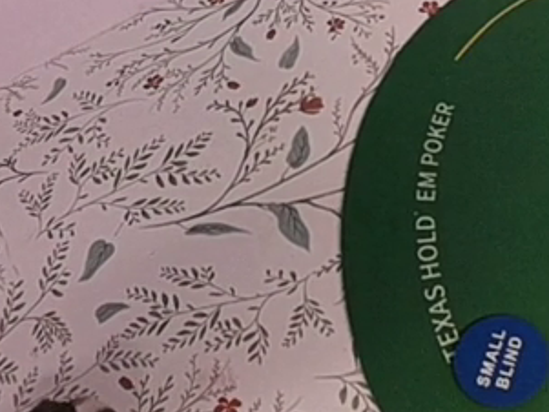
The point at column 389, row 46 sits 415 mm from the camera.
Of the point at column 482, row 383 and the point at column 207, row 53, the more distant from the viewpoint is the point at column 207, row 53.
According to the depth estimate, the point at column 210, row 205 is 390 mm from the camera.
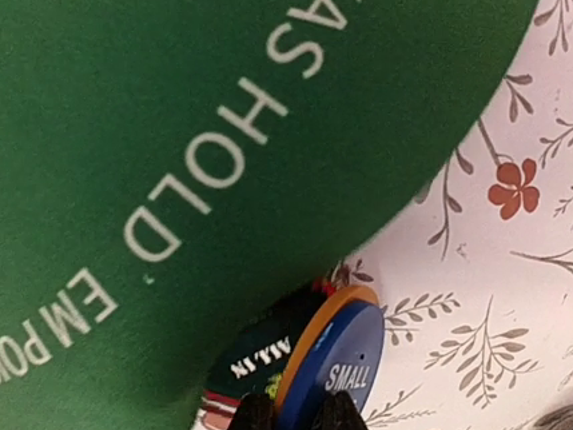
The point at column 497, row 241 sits 122 mm from the camera.
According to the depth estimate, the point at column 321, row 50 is 93 mm from the camera.
